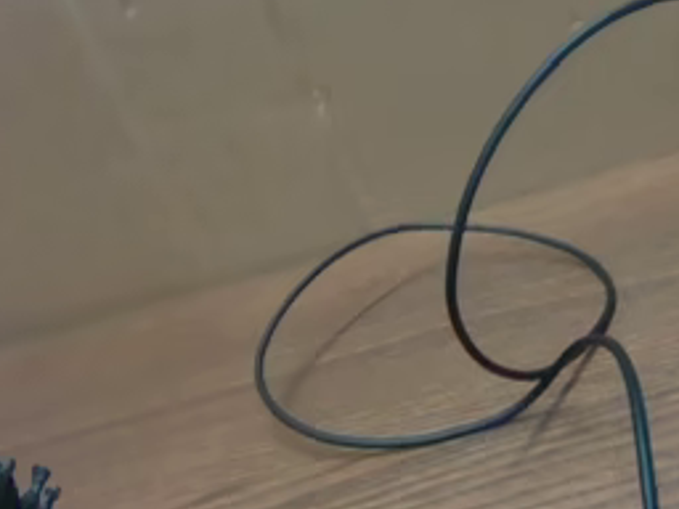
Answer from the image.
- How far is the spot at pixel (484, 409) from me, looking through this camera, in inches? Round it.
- 17in
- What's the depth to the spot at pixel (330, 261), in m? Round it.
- 0.66m
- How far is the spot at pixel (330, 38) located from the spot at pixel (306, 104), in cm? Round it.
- 5cm
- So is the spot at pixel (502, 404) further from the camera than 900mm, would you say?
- no
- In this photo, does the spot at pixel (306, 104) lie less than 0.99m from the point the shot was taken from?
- yes
